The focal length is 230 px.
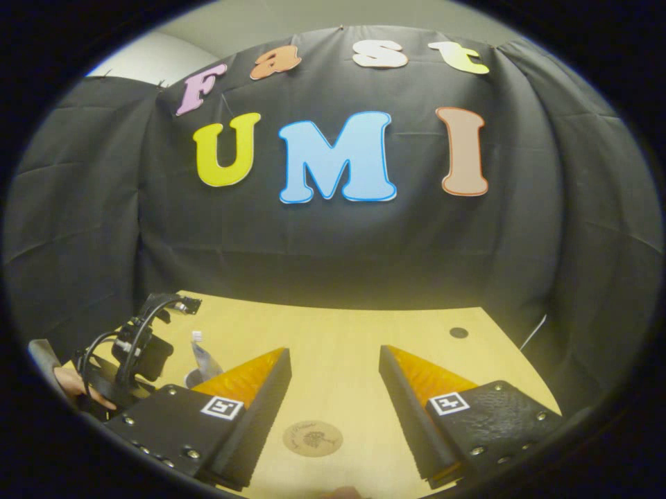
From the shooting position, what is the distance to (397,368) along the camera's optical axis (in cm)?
11.0

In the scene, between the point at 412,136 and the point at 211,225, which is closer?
the point at 412,136

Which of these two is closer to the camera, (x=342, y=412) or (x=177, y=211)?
(x=342, y=412)

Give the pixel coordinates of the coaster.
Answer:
(312, 438)

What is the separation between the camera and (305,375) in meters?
0.34

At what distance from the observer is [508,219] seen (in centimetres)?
47.4

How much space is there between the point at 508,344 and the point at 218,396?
0.58 metres

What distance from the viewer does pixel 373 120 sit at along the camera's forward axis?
527 millimetres

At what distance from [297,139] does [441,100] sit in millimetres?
473

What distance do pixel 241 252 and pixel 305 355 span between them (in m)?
0.49

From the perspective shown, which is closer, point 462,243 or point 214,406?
point 214,406

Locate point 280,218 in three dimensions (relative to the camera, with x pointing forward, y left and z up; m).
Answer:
(0.686, 0.166, 0.111)

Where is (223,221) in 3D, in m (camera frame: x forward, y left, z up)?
(0.731, 0.394, 0.117)

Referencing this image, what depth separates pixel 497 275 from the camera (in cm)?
52.0

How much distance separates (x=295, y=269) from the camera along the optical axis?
706 mm

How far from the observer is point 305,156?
0.62 m

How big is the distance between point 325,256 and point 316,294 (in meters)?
0.15

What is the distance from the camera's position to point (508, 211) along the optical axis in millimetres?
470
